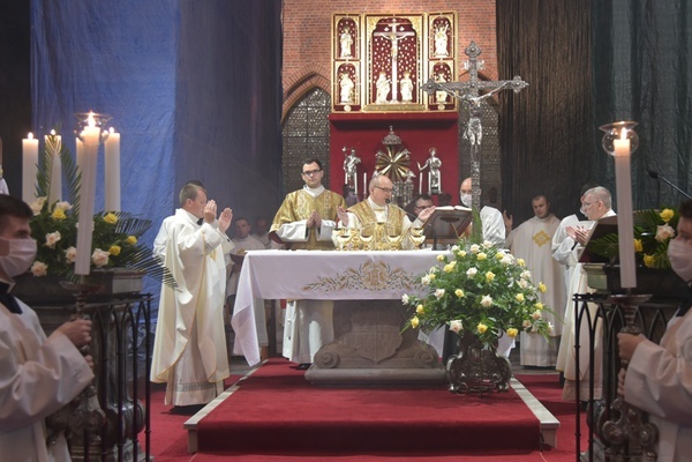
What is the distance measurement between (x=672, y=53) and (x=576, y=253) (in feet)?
7.55

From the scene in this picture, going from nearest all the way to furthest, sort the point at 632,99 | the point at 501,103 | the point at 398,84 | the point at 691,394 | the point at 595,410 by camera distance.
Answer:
the point at 691,394, the point at 595,410, the point at 632,99, the point at 501,103, the point at 398,84

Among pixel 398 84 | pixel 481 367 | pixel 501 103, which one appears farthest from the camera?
pixel 398 84

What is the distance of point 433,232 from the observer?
817cm

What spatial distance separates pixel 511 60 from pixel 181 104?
5.23 meters

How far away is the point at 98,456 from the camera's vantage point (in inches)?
159

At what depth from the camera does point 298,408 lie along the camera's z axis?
6.07 metres

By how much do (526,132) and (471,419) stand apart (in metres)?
6.31

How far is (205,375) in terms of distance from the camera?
22.5ft

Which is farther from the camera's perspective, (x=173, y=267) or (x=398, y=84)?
(x=398, y=84)

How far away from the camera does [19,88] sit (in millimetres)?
10419

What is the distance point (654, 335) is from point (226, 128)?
7226mm

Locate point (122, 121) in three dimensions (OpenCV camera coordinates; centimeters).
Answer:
(-205, -100, 810)

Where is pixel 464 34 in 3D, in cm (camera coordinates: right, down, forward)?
(234, -390, 1722)

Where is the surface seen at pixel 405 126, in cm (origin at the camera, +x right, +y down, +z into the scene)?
(111, -195, 1625)

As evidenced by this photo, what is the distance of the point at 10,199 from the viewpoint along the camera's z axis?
2.85 m

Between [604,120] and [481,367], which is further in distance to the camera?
[604,120]

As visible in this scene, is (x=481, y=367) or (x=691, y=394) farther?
(x=481, y=367)

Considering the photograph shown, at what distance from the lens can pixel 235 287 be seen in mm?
10429

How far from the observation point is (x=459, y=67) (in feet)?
54.0

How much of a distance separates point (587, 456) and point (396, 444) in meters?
1.67

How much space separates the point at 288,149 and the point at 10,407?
15.0m

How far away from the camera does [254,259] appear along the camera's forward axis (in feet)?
23.0
